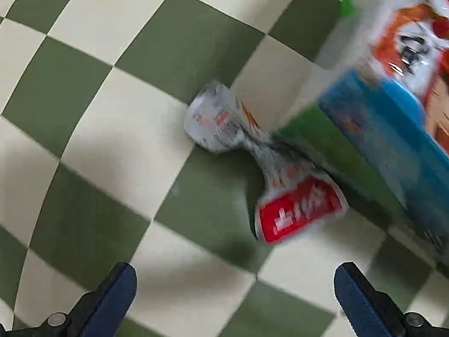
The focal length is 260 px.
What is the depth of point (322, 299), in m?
0.170
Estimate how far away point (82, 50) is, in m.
0.144
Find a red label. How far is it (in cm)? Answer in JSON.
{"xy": [301, 211], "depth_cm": 15.6}
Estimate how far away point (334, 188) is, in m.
0.156
